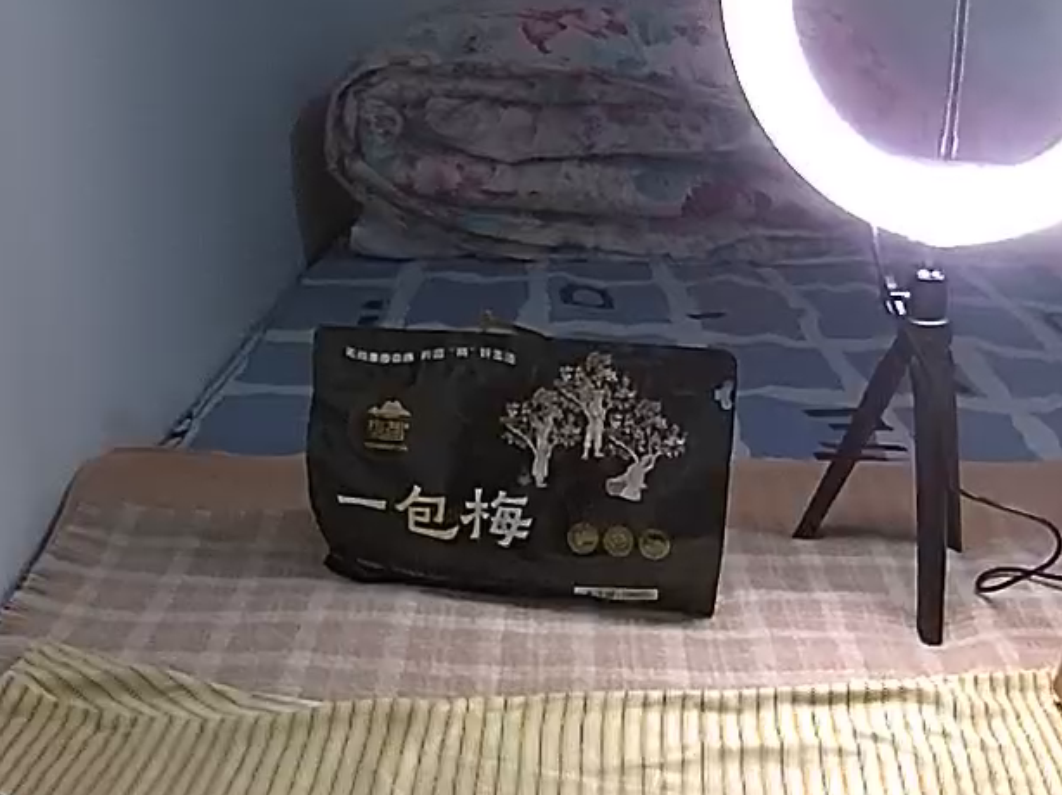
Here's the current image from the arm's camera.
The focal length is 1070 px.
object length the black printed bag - 233 millimeters
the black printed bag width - 144 millimeters
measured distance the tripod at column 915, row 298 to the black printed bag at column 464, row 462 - 267 millimeters
